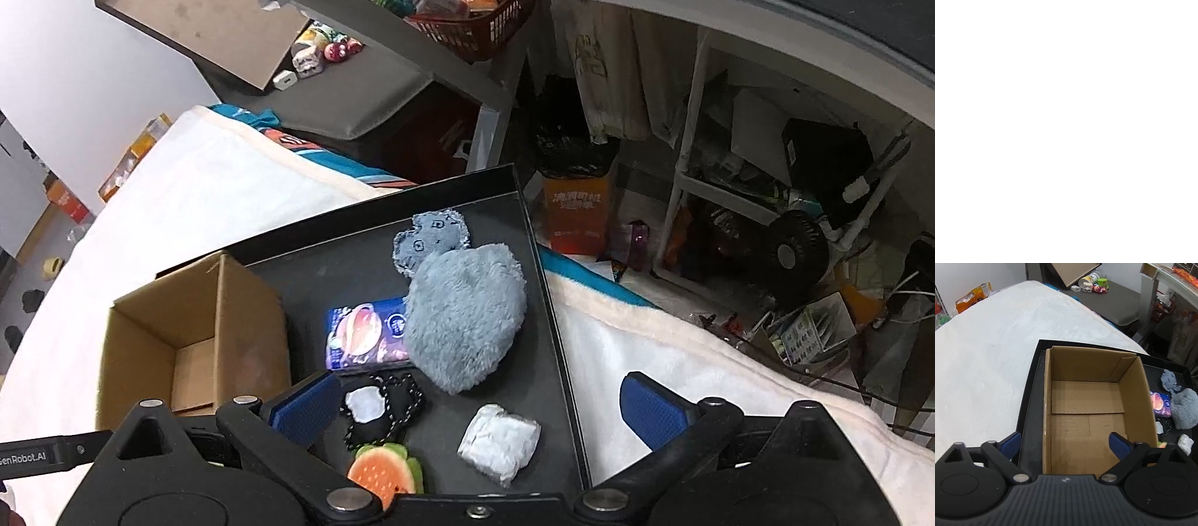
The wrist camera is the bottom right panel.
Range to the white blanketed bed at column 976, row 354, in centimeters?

From the look of it, the white blanketed bed at column 976, row 354 is 31.5 cm from the camera.

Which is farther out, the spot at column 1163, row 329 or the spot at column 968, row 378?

Checking the spot at column 1163, row 329 against the spot at column 968, row 378, the farther from the camera turns out to be the spot at column 1163, row 329.

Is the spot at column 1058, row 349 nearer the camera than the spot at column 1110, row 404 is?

yep

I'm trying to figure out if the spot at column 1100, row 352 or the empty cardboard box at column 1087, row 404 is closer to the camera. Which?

The nearer to the camera, of the spot at column 1100, row 352 and the empty cardboard box at column 1087, row 404, is the spot at column 1100, row 352.

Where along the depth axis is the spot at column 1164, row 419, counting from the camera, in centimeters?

The spot at column 1164, row 419 sits 25.9 cm from the camera.

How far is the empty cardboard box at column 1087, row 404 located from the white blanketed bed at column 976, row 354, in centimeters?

The direct distance between the empty cardboard box at column 1087, row 404 and the white blanketed bed at column 976, row 354 works out to 29.0 cm.

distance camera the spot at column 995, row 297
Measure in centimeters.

From the viewpoint of this photo, the spot at column 995, row 297 is 43.5 cm away.

